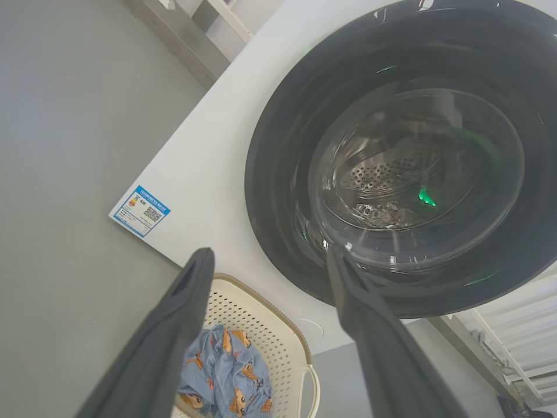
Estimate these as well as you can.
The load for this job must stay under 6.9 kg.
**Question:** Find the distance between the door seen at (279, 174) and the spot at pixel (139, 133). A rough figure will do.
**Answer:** about 497 mm

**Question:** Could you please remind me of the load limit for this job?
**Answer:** Under 6.9 kg

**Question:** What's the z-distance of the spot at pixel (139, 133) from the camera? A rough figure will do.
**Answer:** about 720 mm

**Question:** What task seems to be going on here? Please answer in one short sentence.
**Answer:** Laundry seems to be getting handled at a washing machine.

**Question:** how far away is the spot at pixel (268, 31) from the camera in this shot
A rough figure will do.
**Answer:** about 331 mm

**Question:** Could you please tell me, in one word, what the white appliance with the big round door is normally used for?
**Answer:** Washing

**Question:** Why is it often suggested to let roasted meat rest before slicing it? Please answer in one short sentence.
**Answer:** Resting helps the meat keep more of its juices when it is cut.

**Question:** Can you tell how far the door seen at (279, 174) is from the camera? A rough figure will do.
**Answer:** about 405 mm

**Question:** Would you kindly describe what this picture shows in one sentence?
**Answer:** Two dark gripper fingers point toward a white front-loading washing machine with a dark round door, next to a cream basket holding blue patterned fabric on a grey floor.

